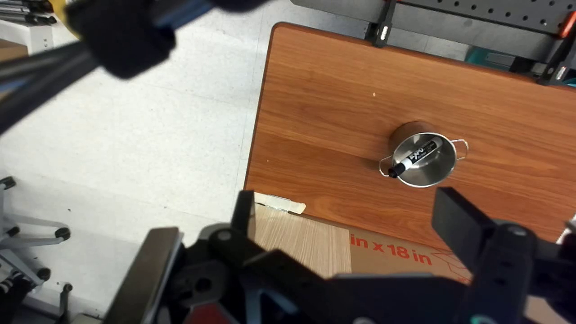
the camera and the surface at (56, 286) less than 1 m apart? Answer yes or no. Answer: No
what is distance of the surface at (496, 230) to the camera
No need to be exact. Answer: 0.12 m
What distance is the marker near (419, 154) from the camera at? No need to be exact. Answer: 0.57 m
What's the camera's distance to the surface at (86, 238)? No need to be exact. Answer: 1.98 m
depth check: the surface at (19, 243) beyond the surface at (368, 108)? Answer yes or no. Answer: Yes
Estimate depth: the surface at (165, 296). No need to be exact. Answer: 0.09 m
